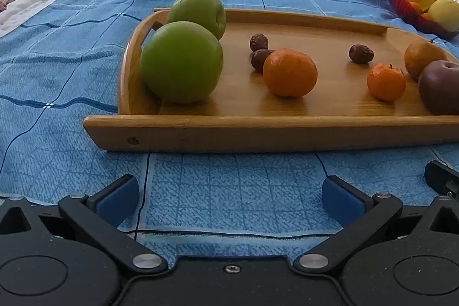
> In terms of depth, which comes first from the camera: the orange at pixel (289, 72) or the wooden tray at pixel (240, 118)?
The wooden tray is nearer.
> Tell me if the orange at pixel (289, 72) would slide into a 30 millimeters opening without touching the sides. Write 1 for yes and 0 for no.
0
